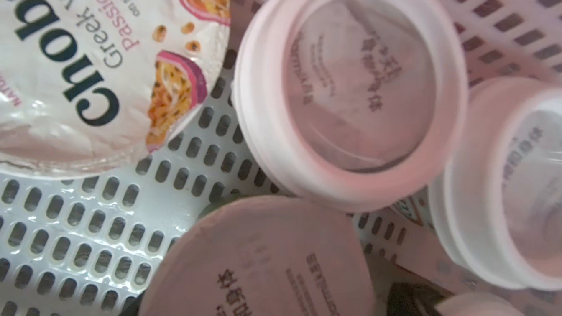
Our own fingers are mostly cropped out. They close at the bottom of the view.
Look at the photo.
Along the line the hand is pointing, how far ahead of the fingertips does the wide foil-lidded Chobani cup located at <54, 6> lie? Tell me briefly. Looks like 2.7 cm.
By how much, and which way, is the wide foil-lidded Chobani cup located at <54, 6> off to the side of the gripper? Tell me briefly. Estimate: 6.5 cm left.
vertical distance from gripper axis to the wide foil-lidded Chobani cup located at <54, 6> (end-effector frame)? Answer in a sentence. It's 8.4 cm up.
